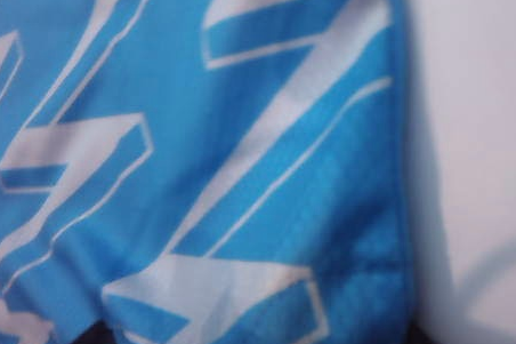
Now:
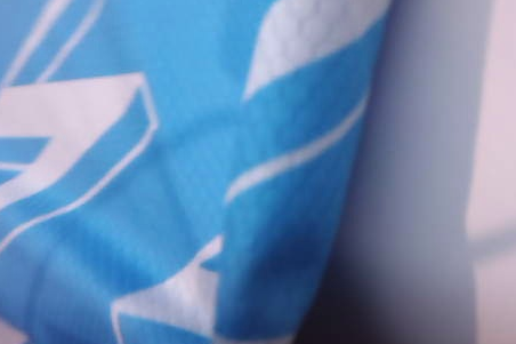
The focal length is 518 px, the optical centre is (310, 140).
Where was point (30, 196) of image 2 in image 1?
[32, 240]
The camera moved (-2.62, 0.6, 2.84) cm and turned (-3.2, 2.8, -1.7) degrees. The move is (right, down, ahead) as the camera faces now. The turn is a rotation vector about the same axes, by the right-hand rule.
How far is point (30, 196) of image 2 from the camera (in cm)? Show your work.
Match in image 1: (32, 240)
Lens distortion: small
Without the rotation = (32, 240) rotated by (3.2, -2.8, 1.7) degrees = (-1, 204)
Shift in x = -1 − 30 = -31 px
Pixels from centre = -1 − 310 = -311 px
Depth = (focal length × move right − pixels from centre × move ahead) / shift = (518 × (-2.62) − (-311) × 2.84) / (-31) = (-1357.16 − (-883.24)) / (-31) = -473.92 / (-31) = 15.3 cm
